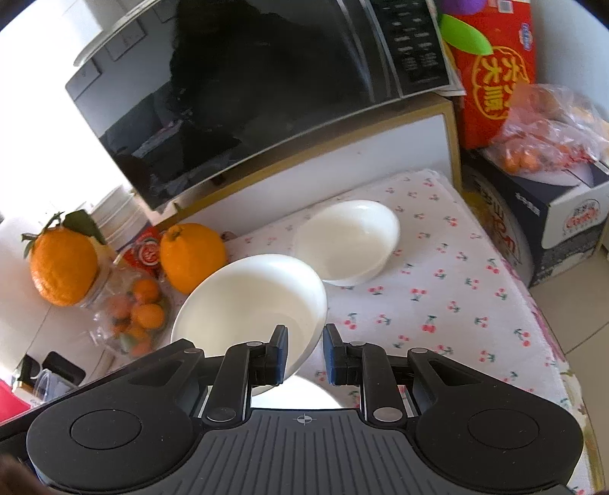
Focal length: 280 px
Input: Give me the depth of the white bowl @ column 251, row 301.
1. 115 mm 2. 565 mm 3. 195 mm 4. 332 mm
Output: 3
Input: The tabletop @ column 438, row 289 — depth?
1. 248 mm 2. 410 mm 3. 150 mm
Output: 1
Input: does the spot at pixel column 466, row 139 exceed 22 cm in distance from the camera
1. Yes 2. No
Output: 1
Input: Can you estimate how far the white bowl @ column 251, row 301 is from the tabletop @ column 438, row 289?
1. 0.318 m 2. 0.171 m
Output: 2
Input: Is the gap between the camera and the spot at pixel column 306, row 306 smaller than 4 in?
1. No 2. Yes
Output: 1
